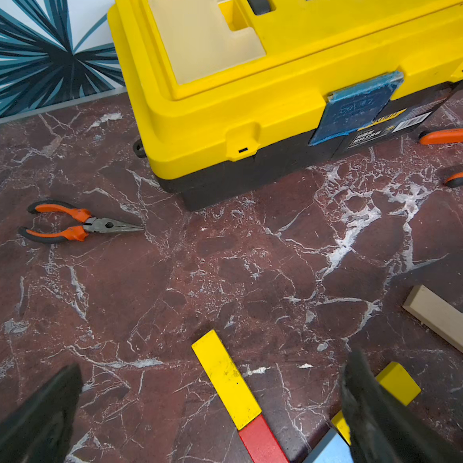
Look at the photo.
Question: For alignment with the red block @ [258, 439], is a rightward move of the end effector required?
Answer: Yes

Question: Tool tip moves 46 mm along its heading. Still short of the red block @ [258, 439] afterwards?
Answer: Yes

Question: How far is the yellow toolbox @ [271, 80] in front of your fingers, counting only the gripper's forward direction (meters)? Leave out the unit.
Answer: 0.144

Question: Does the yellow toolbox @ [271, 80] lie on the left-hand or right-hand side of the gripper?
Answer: right

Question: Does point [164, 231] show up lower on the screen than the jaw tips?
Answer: No

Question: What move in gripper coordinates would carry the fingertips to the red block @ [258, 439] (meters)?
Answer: right: 0.049, down: 0.210 and forward: 0.083

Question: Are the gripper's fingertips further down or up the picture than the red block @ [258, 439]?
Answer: Up

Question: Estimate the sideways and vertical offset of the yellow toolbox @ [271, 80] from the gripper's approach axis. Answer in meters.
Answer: right: 0.043 and up: 0.088

